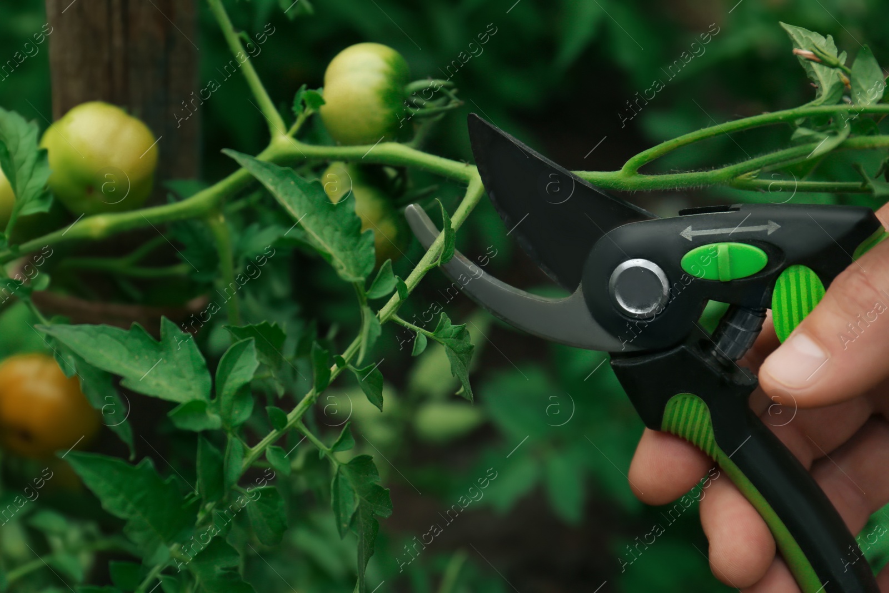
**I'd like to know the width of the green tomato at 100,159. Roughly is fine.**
4 centimetres

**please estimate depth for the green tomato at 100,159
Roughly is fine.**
37 centimetres

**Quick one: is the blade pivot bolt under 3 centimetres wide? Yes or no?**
yes

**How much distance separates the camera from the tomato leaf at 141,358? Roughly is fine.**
29 centimetres

